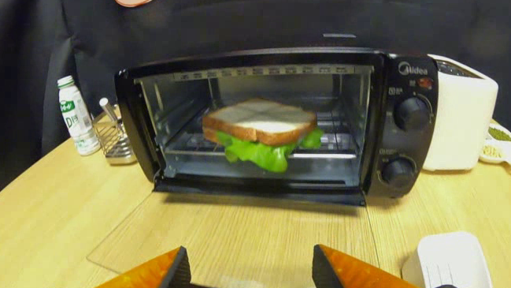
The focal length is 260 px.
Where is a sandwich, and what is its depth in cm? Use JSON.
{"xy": [260, 129], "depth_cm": 24.9}
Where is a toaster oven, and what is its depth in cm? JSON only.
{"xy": [368, 89], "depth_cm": 21.0}
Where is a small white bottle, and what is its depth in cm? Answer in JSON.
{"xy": [77, 118], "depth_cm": 41.9}
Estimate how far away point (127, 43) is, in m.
0.71
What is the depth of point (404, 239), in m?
0.22
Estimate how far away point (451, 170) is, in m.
0.29
